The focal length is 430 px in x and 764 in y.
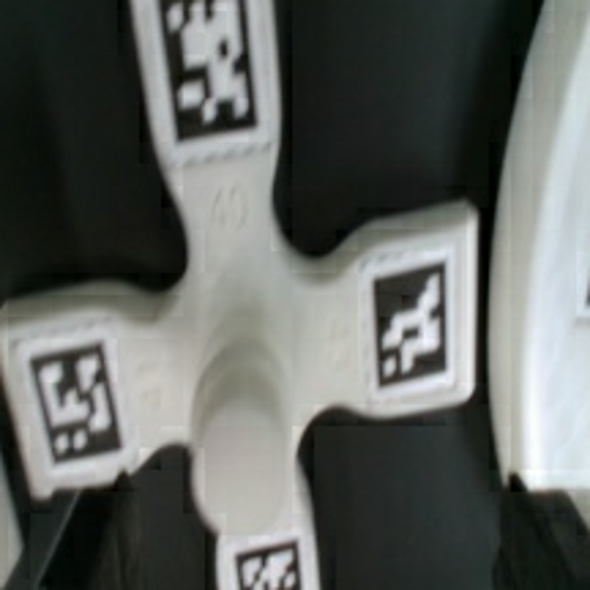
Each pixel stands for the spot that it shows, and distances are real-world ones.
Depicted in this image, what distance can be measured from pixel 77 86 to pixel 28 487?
7.3 cm

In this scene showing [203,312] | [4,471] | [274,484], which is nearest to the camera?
[274,484]

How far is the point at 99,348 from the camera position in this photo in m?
0.114

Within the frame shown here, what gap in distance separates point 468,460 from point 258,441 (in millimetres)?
84

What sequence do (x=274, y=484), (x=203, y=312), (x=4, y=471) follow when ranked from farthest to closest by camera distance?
(x=4, y=471), (x=203, y=312), (x=274, y=484)

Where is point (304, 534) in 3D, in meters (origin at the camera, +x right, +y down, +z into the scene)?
(0.003, 0.041, 0.132)

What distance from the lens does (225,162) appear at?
0.343ft

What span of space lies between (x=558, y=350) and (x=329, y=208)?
0.242 feet

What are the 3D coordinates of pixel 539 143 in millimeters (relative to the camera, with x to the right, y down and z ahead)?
(60, -21, 107)

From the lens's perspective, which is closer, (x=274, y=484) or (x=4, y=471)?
(x=274, y=484)

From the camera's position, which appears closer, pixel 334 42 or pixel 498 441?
pixel 334 42

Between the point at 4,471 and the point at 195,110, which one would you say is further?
the point at 4,471

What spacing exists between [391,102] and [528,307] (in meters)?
0.046

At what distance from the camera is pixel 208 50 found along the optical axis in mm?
99

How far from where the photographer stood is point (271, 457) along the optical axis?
91mm

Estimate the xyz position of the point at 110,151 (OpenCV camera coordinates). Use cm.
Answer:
(-4.9, -2.1, 11.5)

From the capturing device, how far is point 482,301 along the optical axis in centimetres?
13.0

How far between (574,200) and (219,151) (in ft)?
0.317

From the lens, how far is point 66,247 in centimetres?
12.0

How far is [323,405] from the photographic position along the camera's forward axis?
12.1 centimetres

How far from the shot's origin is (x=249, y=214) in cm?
10.8

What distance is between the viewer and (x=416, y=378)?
122 mm

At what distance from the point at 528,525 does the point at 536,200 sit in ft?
0.166
